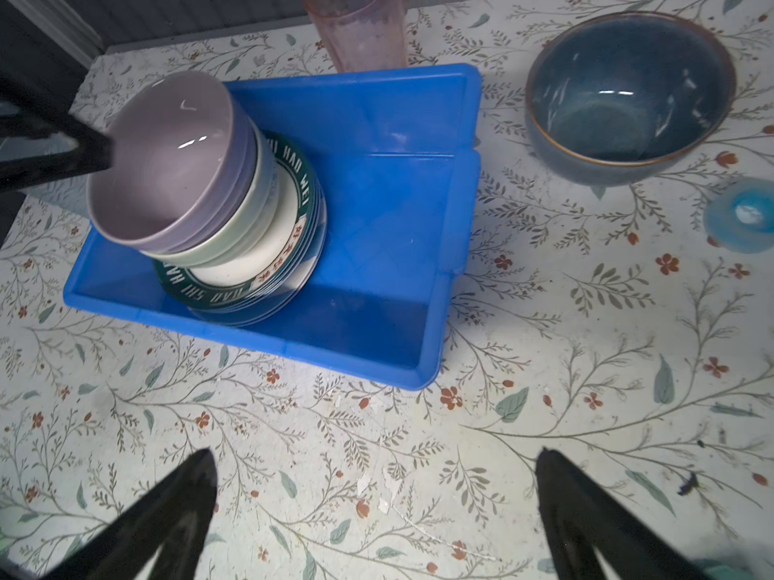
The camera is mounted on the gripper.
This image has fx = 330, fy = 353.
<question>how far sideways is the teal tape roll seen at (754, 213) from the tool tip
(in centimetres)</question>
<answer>Right by 30.0 centimetres</answer>
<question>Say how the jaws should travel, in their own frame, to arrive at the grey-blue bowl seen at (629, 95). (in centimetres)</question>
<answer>Right by 23.8 centimetres, then up by 9.7 centimetres, then forward by 27.9 centimetres</answer>
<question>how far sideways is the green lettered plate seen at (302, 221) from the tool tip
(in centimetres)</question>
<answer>Left by 7.2 centimetres</answer>
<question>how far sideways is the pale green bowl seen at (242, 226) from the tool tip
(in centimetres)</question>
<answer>Left by 11.6 centimetres</answer>
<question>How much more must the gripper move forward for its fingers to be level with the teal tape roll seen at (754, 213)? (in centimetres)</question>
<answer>Approx. 18.7 centimetres</answer>
